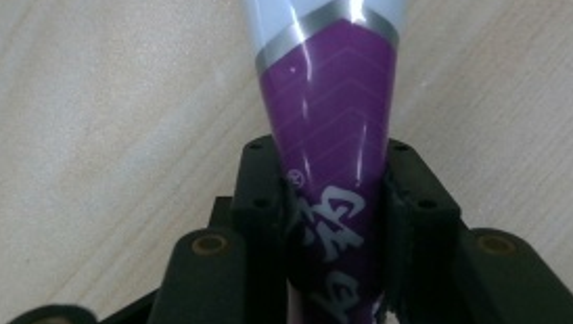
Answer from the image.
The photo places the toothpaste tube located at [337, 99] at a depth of 71 mm.
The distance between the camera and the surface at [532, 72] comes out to 109 mm.
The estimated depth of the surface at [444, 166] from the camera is 114 mm.
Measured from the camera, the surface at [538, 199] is 116 mm away.
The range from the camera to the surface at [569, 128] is 112 mm.
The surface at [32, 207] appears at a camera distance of 115 mm.
